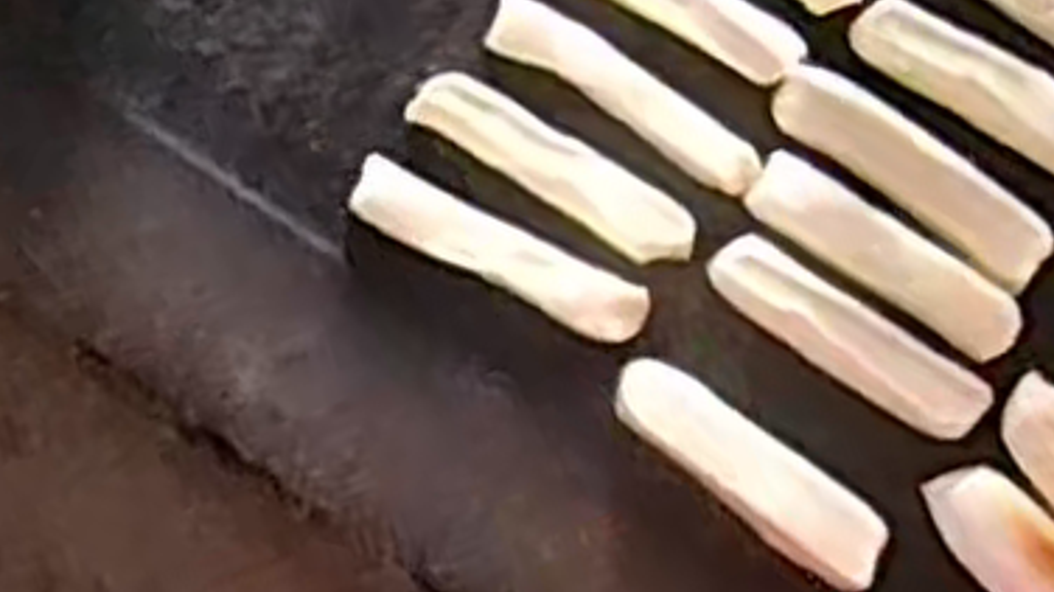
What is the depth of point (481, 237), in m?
0.434
